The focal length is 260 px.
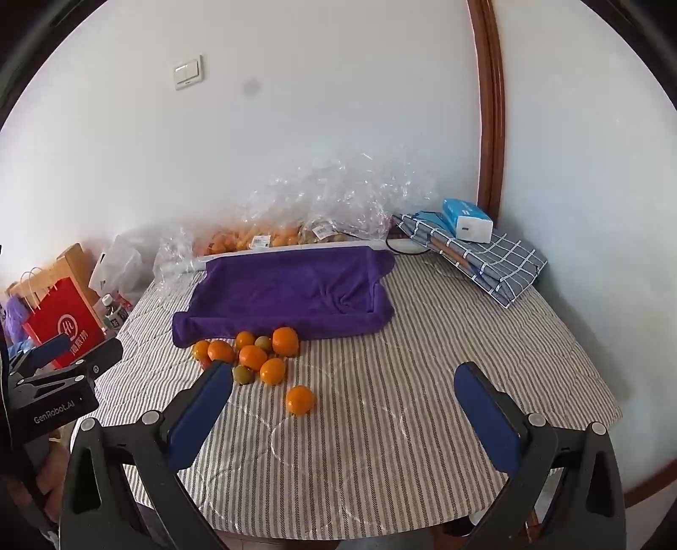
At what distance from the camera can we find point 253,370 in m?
0.33

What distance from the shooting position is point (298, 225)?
2.089 feet

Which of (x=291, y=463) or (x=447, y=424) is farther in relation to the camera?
(x=447, y=424)

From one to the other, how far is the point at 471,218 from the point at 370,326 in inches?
13.20

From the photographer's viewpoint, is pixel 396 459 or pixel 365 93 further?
pixel 365 93

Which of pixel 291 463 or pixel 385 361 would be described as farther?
pixel 385 361

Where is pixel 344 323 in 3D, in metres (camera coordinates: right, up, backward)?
(0.002, -0.051, -0.373)

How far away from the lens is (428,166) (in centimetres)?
63.4

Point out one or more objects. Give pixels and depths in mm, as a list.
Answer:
- tissue pack [468, 220]: 504 mm
- purple tray [288, 288]: 486 mm

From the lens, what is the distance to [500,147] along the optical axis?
0.55m

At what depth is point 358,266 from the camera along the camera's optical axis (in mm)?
514

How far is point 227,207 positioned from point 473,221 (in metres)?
0.62

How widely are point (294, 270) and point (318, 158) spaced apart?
30.4cm

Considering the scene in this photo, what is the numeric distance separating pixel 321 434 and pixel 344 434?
26 mm

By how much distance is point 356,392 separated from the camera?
0.31 meters

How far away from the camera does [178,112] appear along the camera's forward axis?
47.5 centimetres

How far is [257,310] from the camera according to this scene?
0.44 metres

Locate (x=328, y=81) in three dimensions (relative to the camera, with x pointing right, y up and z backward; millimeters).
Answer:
(-37, 503, -493)
